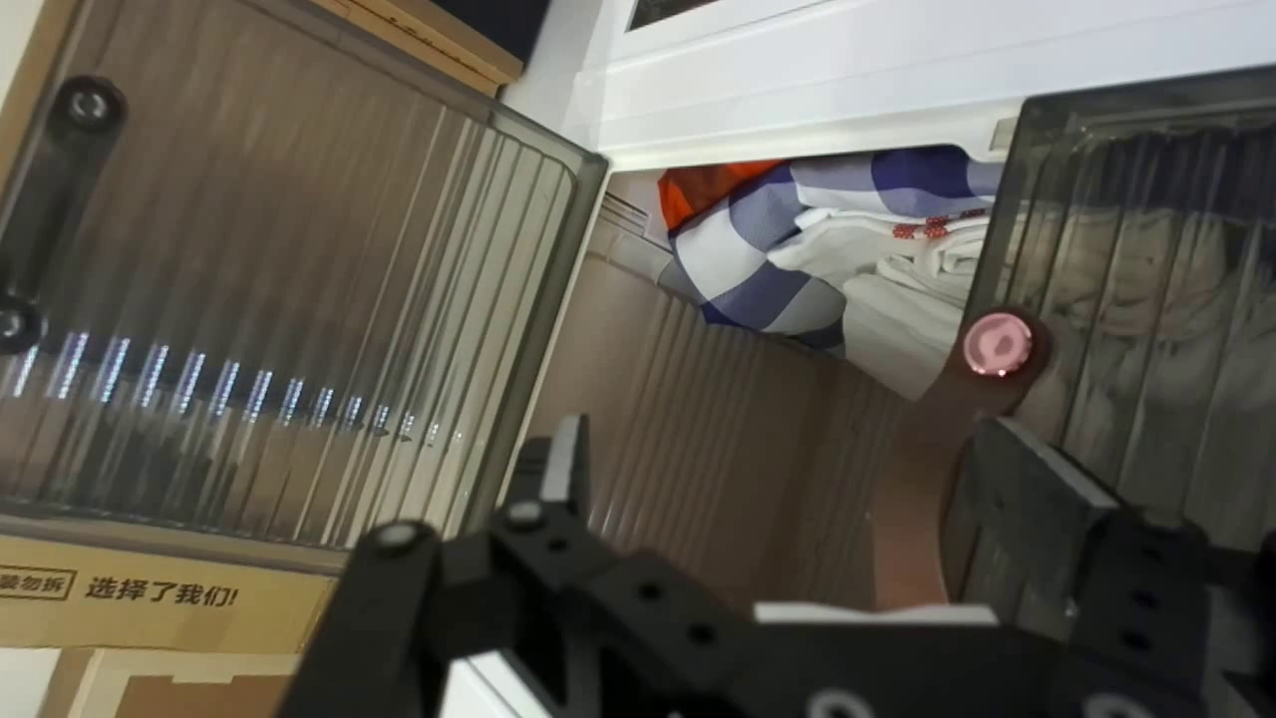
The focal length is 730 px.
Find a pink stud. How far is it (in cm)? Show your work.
Position in the image: (999, 335)
Edge pixels: (997, 312), (997, 375)
Apparent size = 375 - 312 = 63 px
Actual size: about 1.5 cm
Depth = focal length * actual size / apparent size = 730 * 1.5 / 63 = 17.4 cm
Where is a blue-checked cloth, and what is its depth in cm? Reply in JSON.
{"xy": [919, 182], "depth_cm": 26.8}
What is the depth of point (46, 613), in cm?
83.4
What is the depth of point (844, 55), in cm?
22.7
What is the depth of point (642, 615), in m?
0.088
